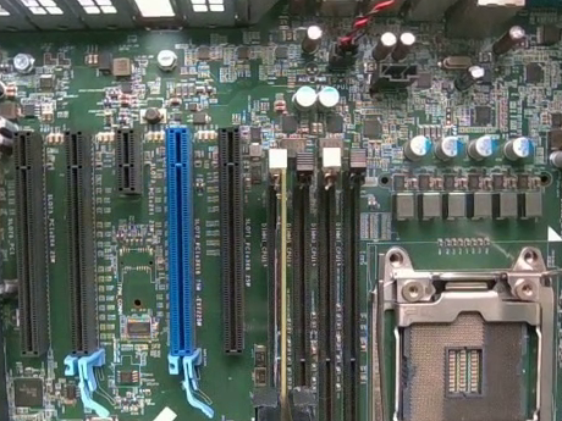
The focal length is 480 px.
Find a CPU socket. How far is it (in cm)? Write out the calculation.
Pixel: (466, 361)
Edges: (373, 365), (554, 365)
Apparent size = 554 - 373 = 181 px
Physical size ≈ 7.6 cm
Depth = focal length × physical size / apparent size = 480 × 7.6 / 181 = 20.2 cm
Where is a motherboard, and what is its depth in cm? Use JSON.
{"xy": [126, 272], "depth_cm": 20.0}
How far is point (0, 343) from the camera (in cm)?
19.2
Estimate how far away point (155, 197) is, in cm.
19.9
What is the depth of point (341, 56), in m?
0.186
